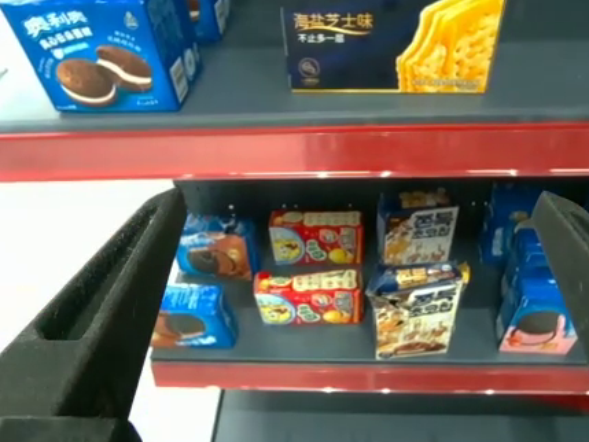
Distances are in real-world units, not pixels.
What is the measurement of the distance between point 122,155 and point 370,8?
0.727 ft

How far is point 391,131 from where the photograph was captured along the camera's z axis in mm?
332

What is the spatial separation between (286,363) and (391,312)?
18.5 centimetres

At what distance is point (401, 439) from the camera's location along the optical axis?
0.850 meters

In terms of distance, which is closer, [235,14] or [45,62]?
[45,62]

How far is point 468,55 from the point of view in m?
0.326

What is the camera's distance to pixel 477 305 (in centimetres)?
66.1

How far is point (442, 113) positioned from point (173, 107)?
21.0 cm

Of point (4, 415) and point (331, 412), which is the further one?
point (331, 412)

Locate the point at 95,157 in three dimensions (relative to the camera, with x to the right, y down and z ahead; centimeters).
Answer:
(-16.2, -5.2, 37.9)

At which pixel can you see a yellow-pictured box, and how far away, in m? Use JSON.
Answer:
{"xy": [400, 33], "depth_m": 0.323}

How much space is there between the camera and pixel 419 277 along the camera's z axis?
0.547m

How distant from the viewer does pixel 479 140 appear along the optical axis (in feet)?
1.071

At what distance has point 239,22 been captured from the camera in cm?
48.1

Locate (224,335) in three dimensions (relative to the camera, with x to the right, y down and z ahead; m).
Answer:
(-0.102, 0.167, 0.664)

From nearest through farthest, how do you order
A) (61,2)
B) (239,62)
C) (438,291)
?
(61,2) < (239,62) < (438,291)

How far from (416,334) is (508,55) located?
1.180ft

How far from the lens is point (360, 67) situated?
1.138 feet

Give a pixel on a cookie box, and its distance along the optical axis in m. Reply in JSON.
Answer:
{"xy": [98, 47], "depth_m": 0.343}
